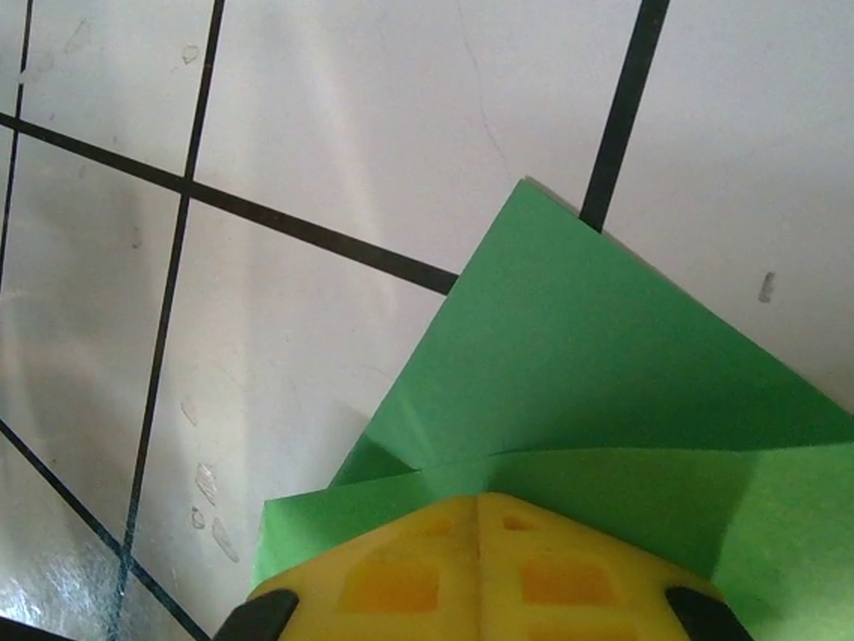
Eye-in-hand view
My fingers reach the paper located at (616, 347) once I move 0.02 meters right, 0.03 meters up and 0.00 meters forward.
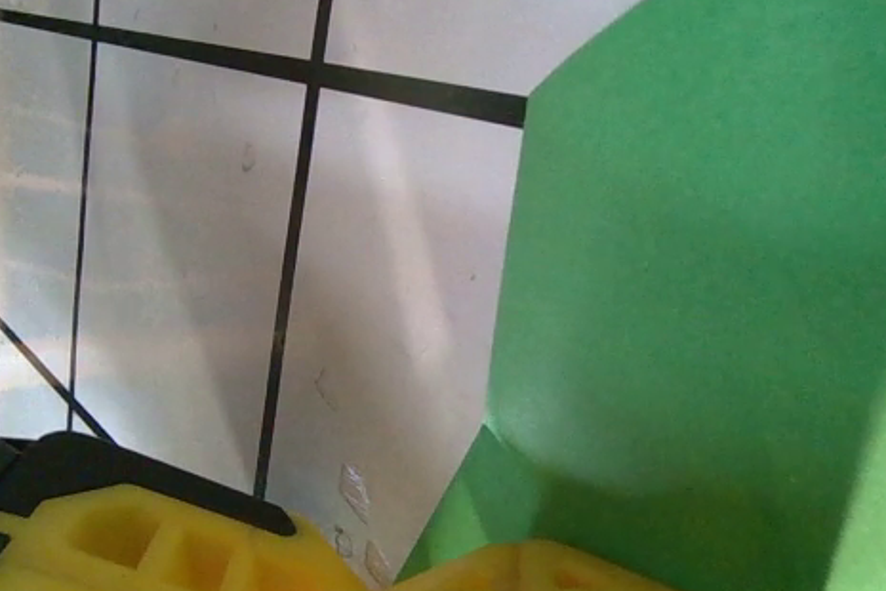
My fingers reach the green paper located at (789, 224) once I move 0.02 meters right, 0.05 meters up and 0.01 meters back.
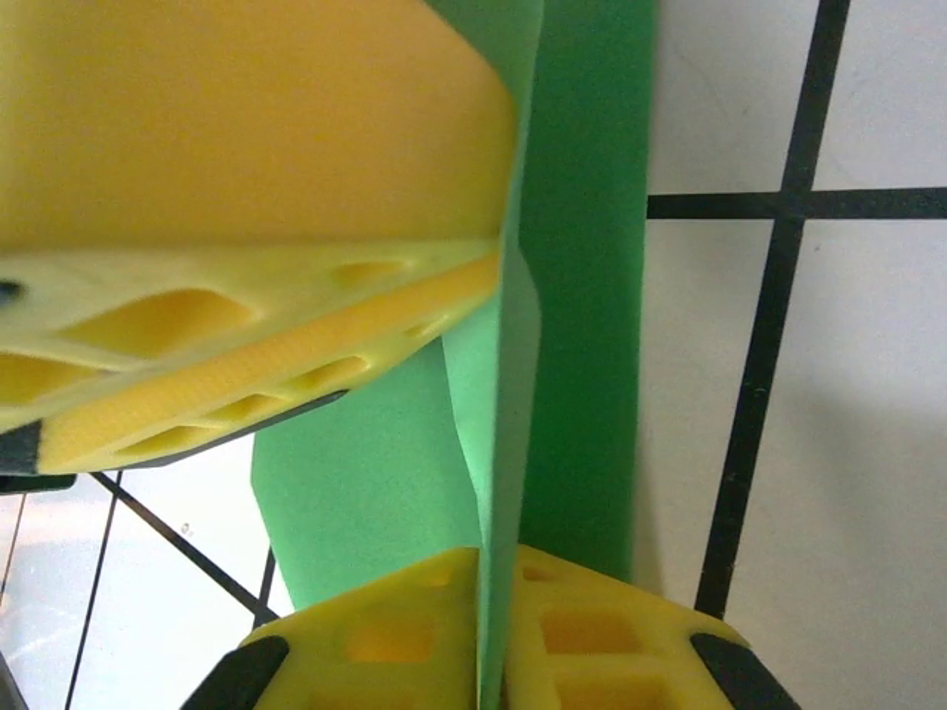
My fingers reach the sheet located at (592, 296) once I move 0.02 meters right, 0.04 meters up and 0.02 meters forward.
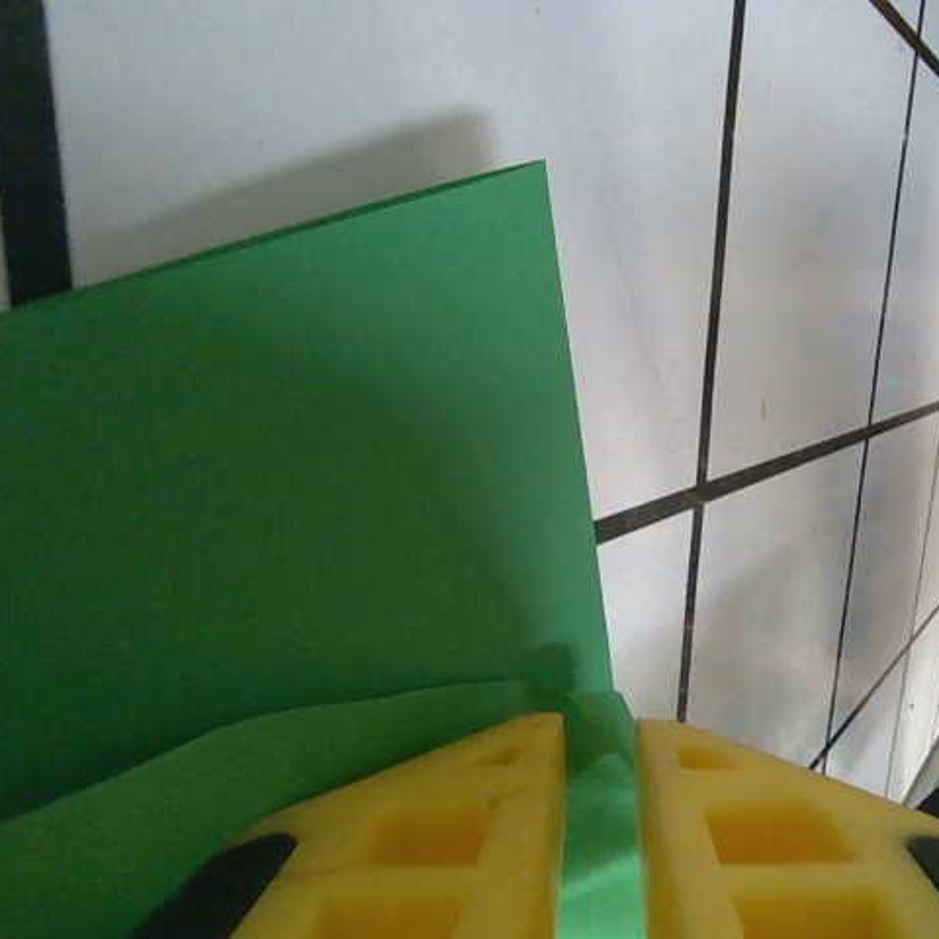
My fingers reach the sheet located at (274, 529) once I move 0.03 meters left, 0.04 meters up and 0.01 meters back.
